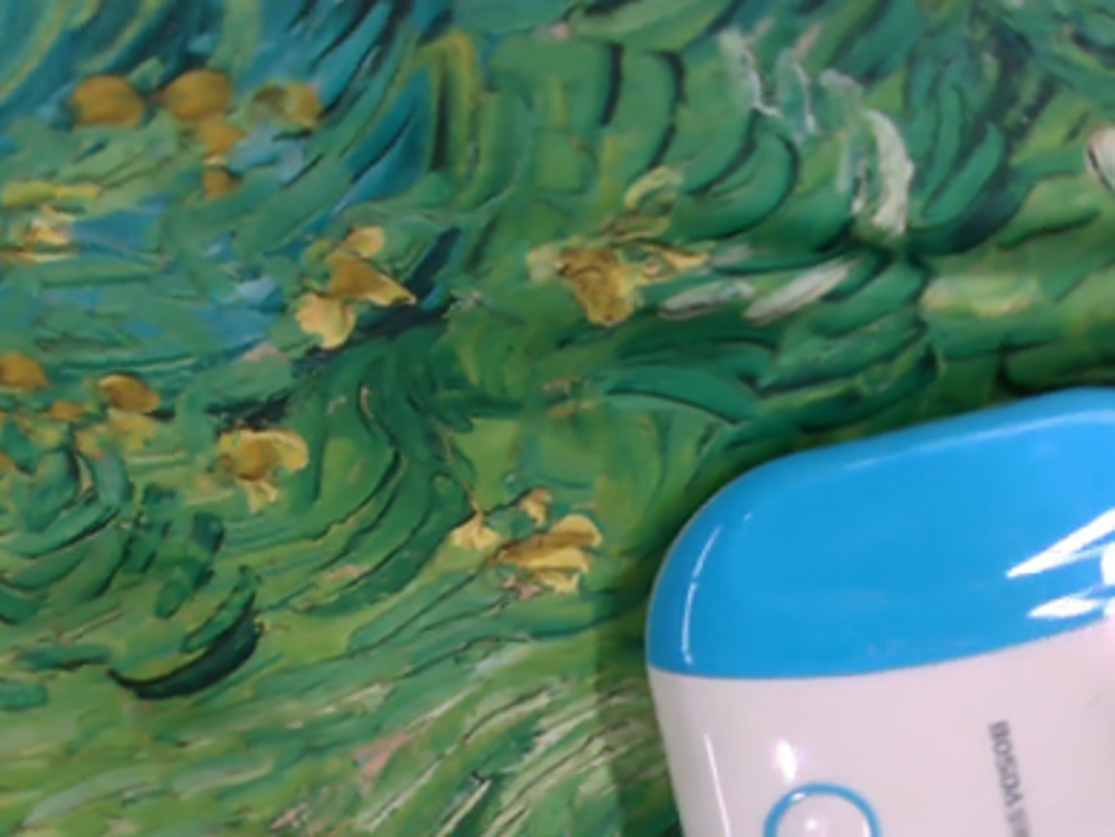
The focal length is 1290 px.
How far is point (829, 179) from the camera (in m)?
0.32
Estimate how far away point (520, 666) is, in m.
0.33
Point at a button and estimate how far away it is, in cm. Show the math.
Pixel: (824, 821)
Endpoints: (766, 835), (875, 835)
Size in the image = 875 - 766 = 109 px
Actual size ~ 2.6 cm
Distance = focal length * actual size / size in the image = 1290 * 2.6 / 109 = 30.8 cm
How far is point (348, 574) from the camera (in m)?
0.32
